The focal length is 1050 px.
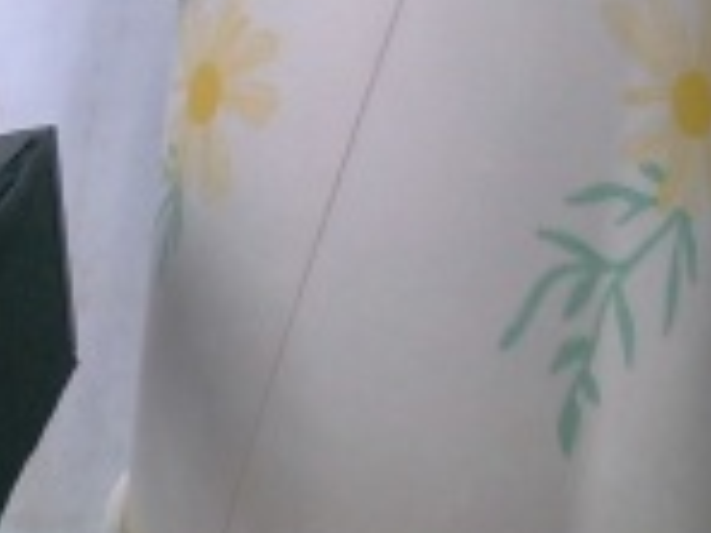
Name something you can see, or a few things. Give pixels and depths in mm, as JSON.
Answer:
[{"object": "cup", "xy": [439, 232], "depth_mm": 77}]

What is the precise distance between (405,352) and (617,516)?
0.025m

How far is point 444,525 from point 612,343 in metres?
0.019

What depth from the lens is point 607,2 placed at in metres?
0.082

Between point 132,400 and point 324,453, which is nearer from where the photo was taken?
point 324,453

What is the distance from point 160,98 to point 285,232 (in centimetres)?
15.5

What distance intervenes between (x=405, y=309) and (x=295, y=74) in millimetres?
20

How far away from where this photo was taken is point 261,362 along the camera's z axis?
81mm

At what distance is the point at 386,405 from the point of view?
78mm

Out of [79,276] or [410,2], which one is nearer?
[410,2]

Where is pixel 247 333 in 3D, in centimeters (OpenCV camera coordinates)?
(-0.8, 0.5, 8.2)

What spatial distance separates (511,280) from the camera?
77mm

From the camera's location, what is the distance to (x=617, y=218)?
8.0 cm

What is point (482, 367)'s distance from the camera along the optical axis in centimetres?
7.7

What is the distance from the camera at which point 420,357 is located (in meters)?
0.077

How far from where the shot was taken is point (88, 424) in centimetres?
19.9

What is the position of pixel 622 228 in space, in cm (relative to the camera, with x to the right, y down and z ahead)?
(2.1, -0.3, 8.1)

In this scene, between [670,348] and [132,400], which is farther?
[132,400]
